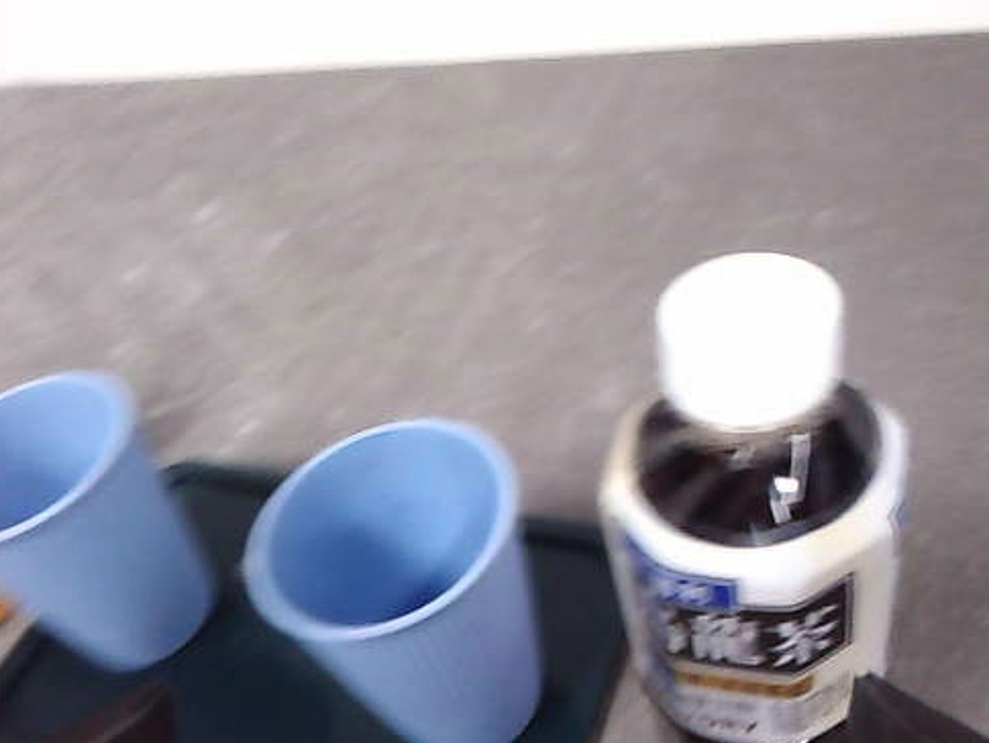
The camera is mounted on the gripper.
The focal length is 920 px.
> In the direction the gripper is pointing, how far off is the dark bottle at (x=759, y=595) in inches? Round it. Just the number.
2
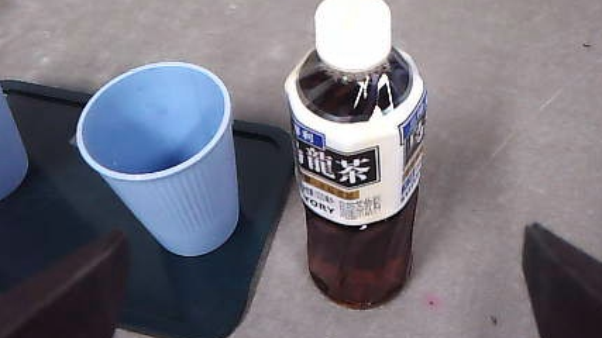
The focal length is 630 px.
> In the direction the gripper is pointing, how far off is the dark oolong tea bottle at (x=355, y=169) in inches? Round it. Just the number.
5
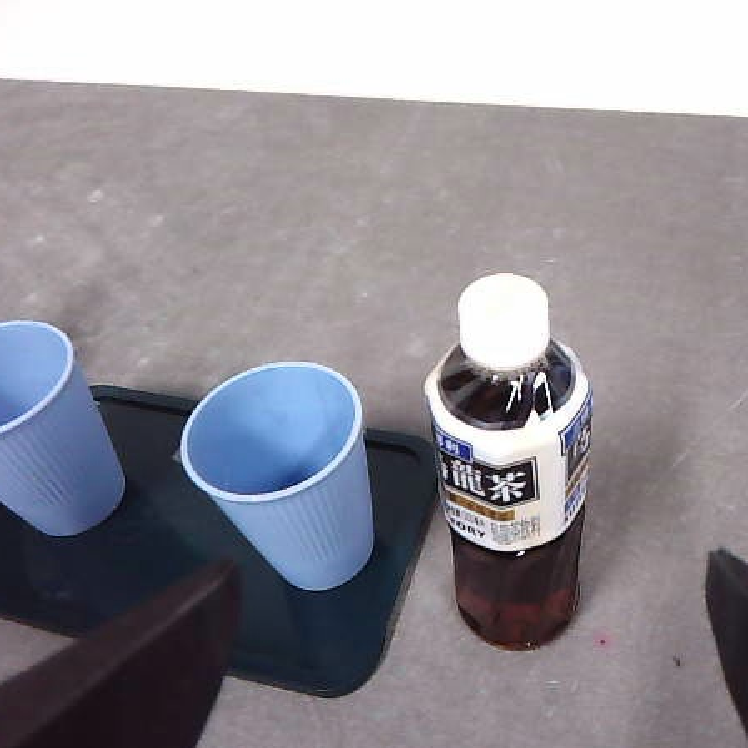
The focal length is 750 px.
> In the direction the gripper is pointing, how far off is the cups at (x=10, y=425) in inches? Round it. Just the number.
9
